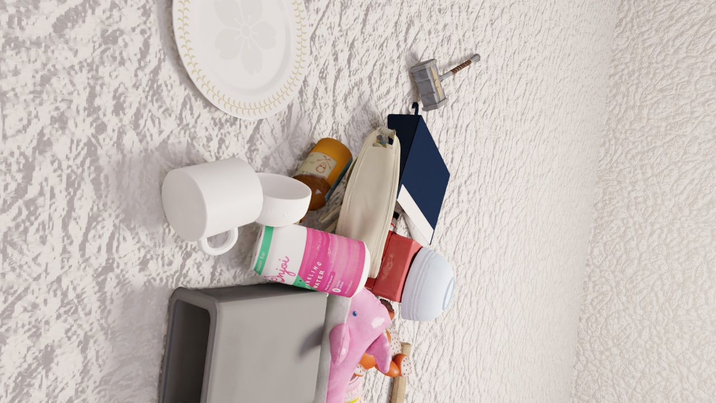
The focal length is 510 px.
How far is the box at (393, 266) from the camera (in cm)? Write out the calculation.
Opposite edges: (405, 236), (381, 296)
Physical size ~ 12.8 cm
Size in pixels = sqrt((405 - 381)**2 + (296 - 236)**2) = 65 px
Distance = focal length * physical size / size in pixels = 510 * 12.8 / 65 = 100.4 cm
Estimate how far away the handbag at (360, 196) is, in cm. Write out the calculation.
Opposite edges: (400, 144), (369, 272)
Physical size ~ 22.3 cm
Size in pixels = sqrt((400 - 369)**2 + (272 - 144)**2) = 132 px
Distance = focal length * physical size / size in pixels = 510 * 22.3 / 132 = 86.2 cm
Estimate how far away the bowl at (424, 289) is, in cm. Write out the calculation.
Opposite edges: (435, 251), (415, 321)
Physical size ~ 14.2 cm
Size in pixels = sqrt((435 - 415)**2 + (321 - 251)**2) = 73 px
Distance = focal length * physical size / size in pixels = 510 * 14.2 / 73 = 99.2 cm
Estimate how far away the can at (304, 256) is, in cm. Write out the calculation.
Opposite edges: (255, 246), (368, 271)
Physical size ~ 17.4 cm
Size in pixels = sqrt((368 - 255)**2 + (271 - 246)**2) = 116 px
Distance = focal length * physical size / size in pixels = 510 * 17.4 / 116 = 76.5 cm
